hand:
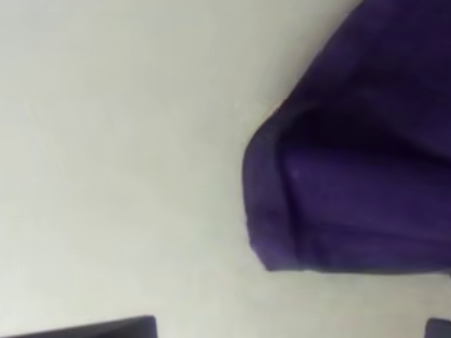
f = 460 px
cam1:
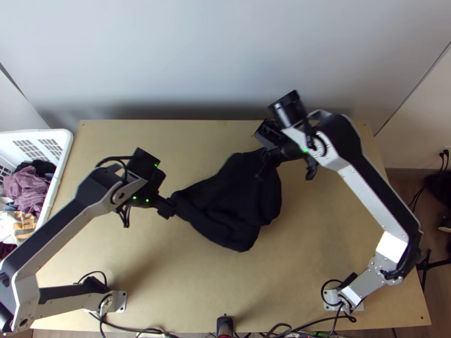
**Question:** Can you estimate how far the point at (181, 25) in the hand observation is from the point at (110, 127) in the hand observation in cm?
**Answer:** ~7.8 cm

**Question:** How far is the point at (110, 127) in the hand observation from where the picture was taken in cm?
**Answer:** ~28.2 cm

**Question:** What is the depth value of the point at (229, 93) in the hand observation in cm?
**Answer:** ~27.4 cm

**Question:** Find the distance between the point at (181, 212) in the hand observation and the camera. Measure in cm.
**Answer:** ~26.3 cm

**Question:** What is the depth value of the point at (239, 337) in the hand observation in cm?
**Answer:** ~24.3 cm

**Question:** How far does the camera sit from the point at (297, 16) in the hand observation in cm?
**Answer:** ~27.9 cm

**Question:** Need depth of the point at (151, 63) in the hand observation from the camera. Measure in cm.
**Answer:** ~28.7 cm

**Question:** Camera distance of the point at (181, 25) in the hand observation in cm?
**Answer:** ~29.0 cm

